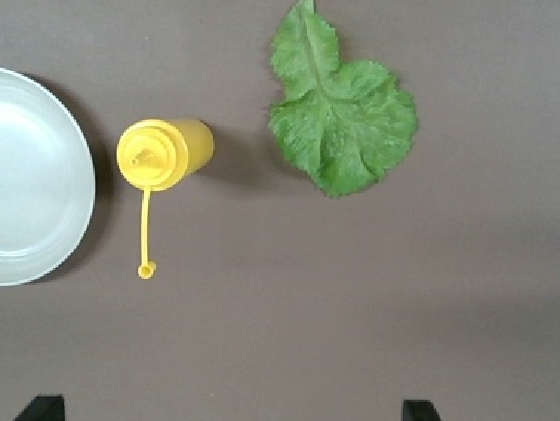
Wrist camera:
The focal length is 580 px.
Query: Asked to hand over the left-hand one of the two as seen in the picture, which would you give, the leaf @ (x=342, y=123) or the yellow bottle @ (x=159, y=150)?
Result: The yellow bottle.
Query: Going to the yellow bottle @ (x=159, y=150) after the leaf, would the gripper head left or right?
Result: Left.
